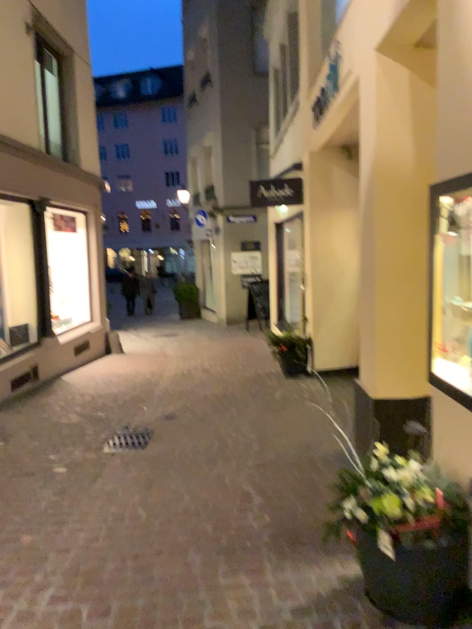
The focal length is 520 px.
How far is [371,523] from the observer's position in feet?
6.31

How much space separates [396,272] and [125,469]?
7.65ft

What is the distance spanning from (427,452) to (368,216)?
63.9 inches

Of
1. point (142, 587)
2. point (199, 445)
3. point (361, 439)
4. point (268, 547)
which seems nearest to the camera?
point (142, 587)

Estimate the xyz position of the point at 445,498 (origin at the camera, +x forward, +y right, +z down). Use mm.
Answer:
(2033, 823, 750)

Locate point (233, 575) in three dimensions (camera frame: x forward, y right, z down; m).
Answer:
(2.39, -0.01, 1.24)

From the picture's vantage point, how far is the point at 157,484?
3.47 m

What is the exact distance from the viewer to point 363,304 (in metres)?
3.68

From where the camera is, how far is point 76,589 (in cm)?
232

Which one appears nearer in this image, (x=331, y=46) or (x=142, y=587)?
(x=142, y=587)

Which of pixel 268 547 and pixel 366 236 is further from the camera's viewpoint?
pixel 366 236

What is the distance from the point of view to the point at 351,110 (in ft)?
11.9

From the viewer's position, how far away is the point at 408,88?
3.24 meters

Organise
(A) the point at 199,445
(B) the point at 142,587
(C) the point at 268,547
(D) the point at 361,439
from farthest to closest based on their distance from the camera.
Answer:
(A) the point at 199,445, (D) the point at 361,439, (C) the point at 268,547, (B) the point at 142,587

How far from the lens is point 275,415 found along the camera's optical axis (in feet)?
15.3

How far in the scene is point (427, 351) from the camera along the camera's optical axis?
2744 millimetres

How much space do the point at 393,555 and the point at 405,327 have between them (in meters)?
1.61

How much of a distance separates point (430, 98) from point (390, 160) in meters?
0.42

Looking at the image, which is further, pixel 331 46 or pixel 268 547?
pixel 331 46

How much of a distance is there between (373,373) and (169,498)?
1.61 meters

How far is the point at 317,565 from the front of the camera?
2459 millimetres

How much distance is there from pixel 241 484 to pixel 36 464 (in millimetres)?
1580

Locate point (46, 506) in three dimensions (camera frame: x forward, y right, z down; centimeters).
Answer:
(320, -116, 123)
